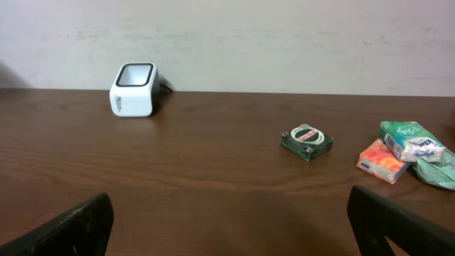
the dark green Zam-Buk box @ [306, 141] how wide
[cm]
Roughly 7.1 centimetres.
